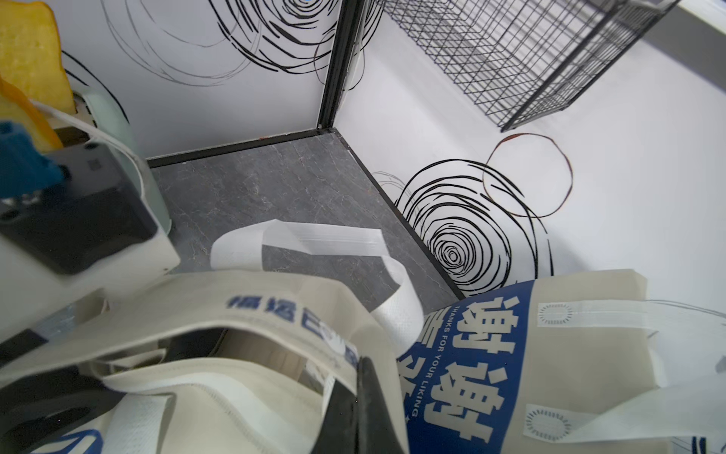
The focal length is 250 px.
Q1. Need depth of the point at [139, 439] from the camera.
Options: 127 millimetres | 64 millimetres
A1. 127 millimetres

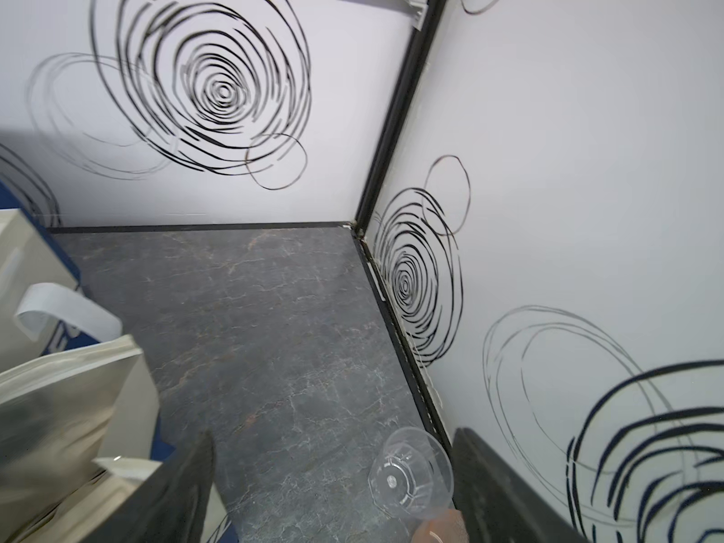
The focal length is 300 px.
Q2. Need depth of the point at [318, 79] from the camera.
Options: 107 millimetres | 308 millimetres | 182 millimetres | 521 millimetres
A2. 521 millimetres

